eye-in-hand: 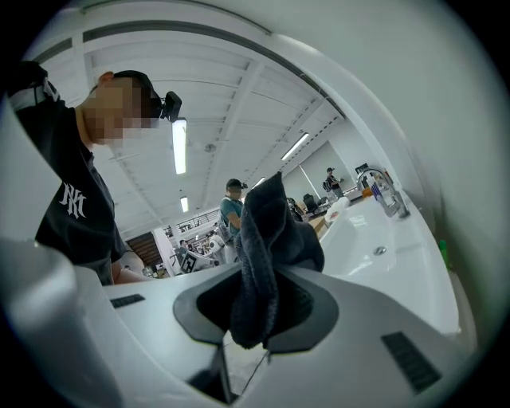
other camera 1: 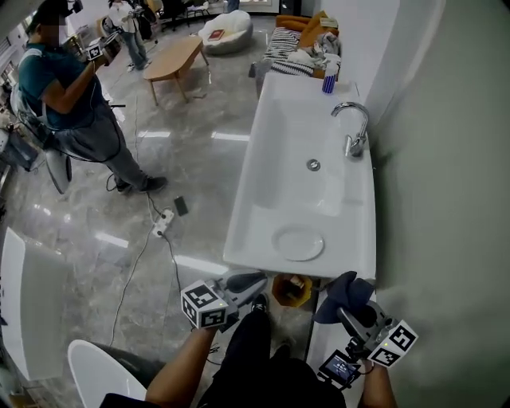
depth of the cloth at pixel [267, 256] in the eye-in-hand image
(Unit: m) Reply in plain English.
0.08m or so.
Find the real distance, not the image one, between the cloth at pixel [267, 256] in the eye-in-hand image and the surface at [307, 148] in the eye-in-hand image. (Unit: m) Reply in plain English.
About 5.33m apart.
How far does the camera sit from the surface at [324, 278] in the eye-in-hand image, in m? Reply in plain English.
0.07m or so.
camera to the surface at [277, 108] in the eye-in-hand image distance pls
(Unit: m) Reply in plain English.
It's 2.16m away.
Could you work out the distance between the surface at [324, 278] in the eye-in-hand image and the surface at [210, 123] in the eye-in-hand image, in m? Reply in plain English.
That's roughly 2.46m.
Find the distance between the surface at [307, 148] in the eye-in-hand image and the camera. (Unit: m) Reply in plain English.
The depth is 4.42m.
